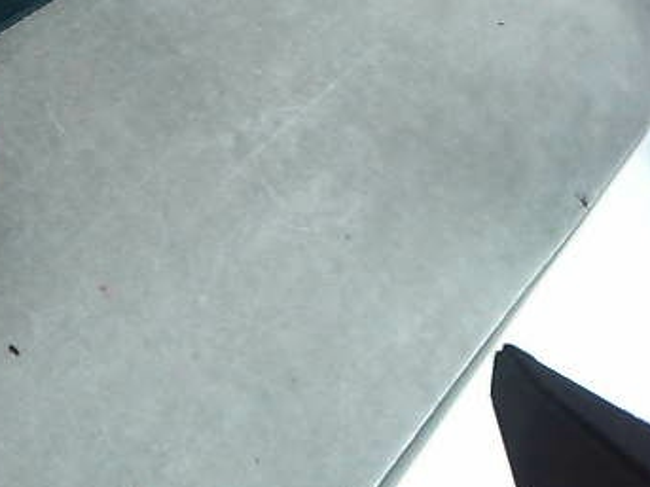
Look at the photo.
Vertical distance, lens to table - 13.5 inches
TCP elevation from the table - 8.9 inches
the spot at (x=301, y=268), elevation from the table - 0.0 inches
